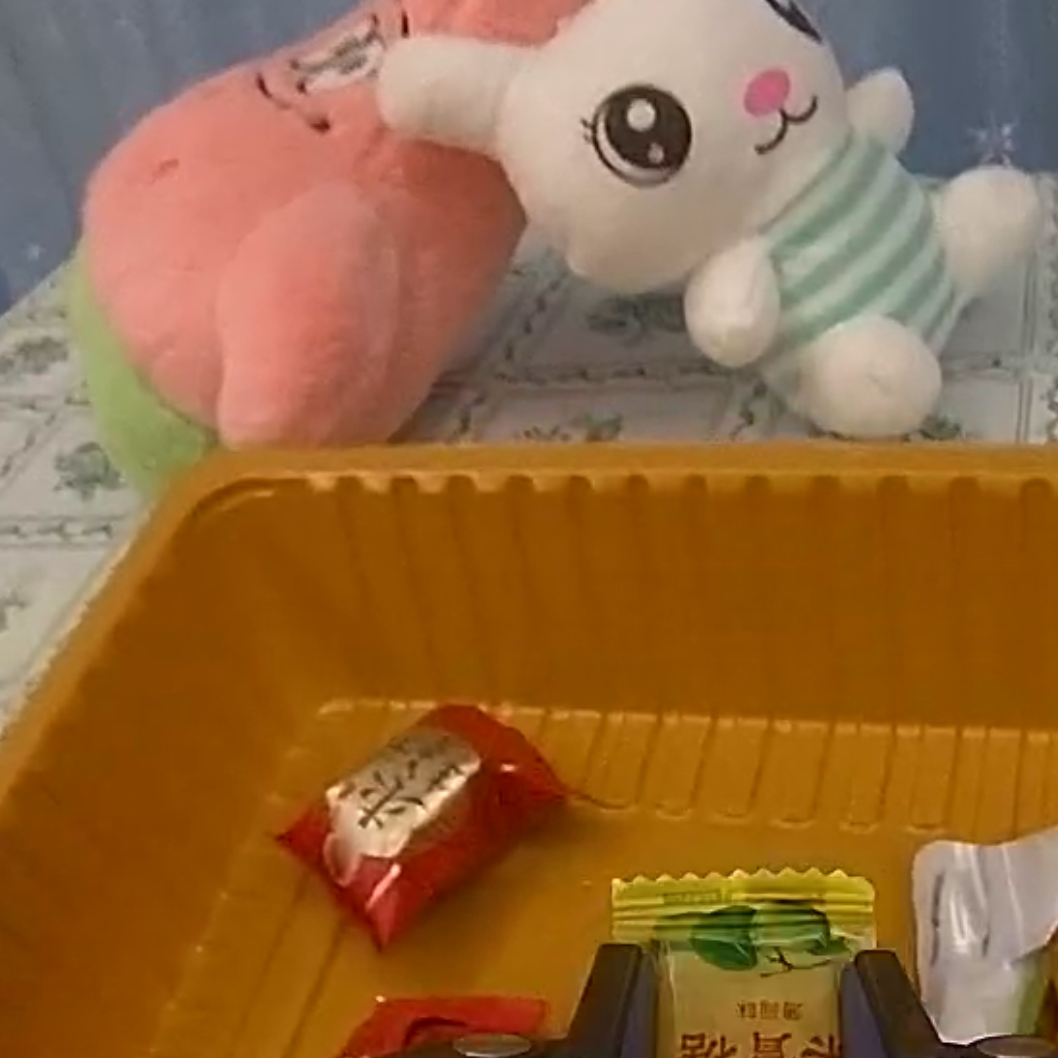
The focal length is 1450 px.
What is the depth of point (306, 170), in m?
0.40
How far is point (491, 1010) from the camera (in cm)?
28.9
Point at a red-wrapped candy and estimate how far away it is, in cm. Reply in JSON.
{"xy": [454, 788], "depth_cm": 31.6}
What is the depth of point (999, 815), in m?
0.32
